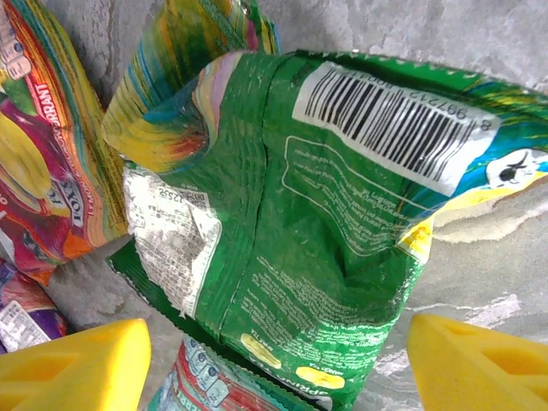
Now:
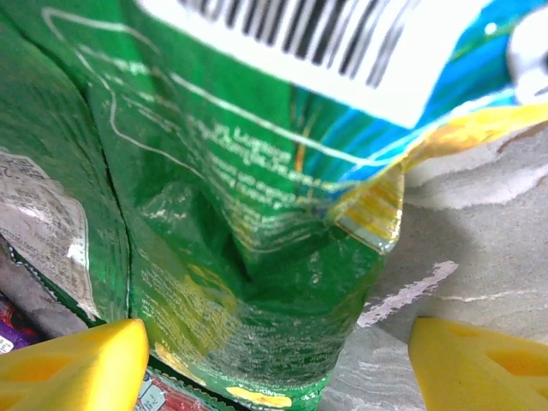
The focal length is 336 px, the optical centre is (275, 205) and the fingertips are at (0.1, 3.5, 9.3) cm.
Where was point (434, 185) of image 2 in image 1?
[451, 225]
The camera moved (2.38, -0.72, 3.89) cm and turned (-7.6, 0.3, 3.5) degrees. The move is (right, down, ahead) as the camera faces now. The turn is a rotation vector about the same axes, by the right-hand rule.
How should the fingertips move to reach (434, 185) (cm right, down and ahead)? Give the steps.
In image 1: (451, 225)
Lens distortion: small
Without the rotation = (451, 225) rotated by (7.6, -0.3, -3.5) degrees = (449, 170)
Shift in x = 449 - 434 = 15 px
Pixels from centre = 449 - 275 = 174 px
Depth = (focal length * move right - pixels from centre * move ahead) / shift = (336 * 2.38 - 174 * 3.89) / 15 = (799.68 - 676.86) / 15 = 122.82 / 15 = 8.2 cm
Right of the camera = (x - centre x) * depth / focal length = (434 - 275) * 8.2 / 336 = 3.9 cm
Down from the camera = (y - centre y) * depth / focal length = (185 - 205) * 8.2 / 336 = -0.5 cm
From the fingertips = (right, down, depth) - fingertips = (3.9, -0.5, 8.2) - (0.1, 3.5, 9.3) = (3.8, -4.0, -1.1) cm
Between the fingers? no
